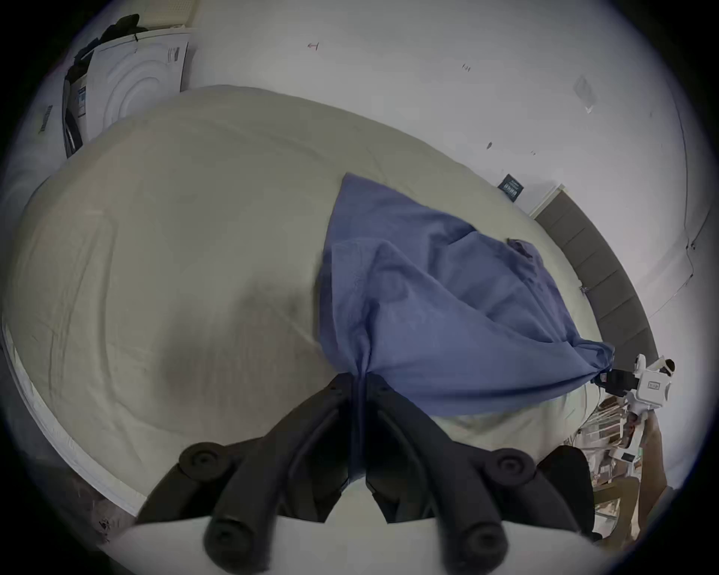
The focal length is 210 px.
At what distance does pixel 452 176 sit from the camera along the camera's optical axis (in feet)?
1.95

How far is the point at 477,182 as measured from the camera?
757mm

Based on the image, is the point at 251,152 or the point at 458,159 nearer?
the point at 251,152

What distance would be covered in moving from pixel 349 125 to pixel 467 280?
0.58m

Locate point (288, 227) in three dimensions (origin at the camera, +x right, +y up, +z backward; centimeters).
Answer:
(-7.1, 6.0, -19.7)

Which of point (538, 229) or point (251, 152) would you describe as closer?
point (251, 152)

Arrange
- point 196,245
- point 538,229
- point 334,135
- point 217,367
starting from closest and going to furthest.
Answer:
point 217,367
point 196,245
point 334,135
point 538,229

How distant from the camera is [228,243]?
6.40 inches

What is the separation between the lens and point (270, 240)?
0.18 m

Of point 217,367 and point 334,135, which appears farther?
point 334,135

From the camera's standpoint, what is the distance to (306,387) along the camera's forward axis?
12.9cm

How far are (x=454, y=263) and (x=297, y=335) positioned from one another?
217 millimetres

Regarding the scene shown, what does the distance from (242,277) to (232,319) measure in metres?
0.04

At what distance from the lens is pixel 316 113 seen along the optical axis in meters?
0.51

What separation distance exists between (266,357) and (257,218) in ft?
0.45

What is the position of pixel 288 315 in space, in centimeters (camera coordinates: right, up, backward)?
(-5.3, -2.0, -15.1)

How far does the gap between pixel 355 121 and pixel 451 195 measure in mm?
454

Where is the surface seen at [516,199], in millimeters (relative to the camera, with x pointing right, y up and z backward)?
(1015, 576, -1054)

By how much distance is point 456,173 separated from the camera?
2.135 ft

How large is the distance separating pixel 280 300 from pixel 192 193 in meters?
0.17

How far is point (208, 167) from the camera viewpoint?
20.4cm

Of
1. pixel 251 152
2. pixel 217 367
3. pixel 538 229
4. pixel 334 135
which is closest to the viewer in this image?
pixel 217 367

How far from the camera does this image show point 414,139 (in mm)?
784
